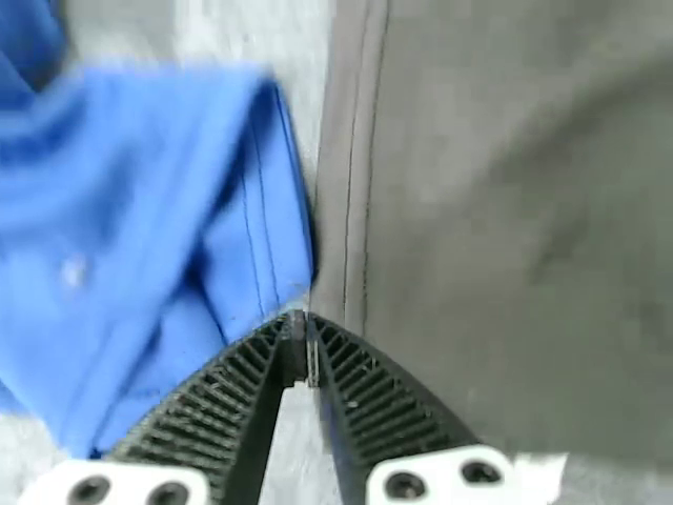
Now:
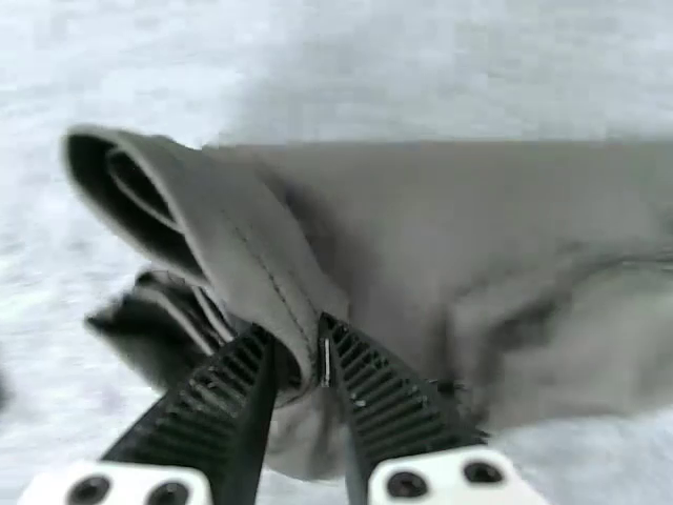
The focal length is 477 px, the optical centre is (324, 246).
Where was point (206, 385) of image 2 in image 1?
on the gripper
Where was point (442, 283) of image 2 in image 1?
out of view
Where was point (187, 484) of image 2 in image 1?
on the gripper
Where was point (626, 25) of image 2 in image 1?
out of view
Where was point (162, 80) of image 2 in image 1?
out of view
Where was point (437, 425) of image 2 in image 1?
on the gripper
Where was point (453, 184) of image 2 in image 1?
out of view
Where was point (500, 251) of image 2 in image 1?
out of view
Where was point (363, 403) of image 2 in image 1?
on the gripper
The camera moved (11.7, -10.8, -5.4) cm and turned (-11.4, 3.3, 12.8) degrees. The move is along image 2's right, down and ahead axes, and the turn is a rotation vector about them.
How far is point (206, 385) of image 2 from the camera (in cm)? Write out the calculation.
Same point in image 1: it moves with the camera, so can't triangulate
Depth by eye ~ 9.6 cm
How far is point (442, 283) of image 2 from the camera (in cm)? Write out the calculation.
Same point in image 1: out of view, so can't triangulate
Depth by eye ~ 20.0 cm
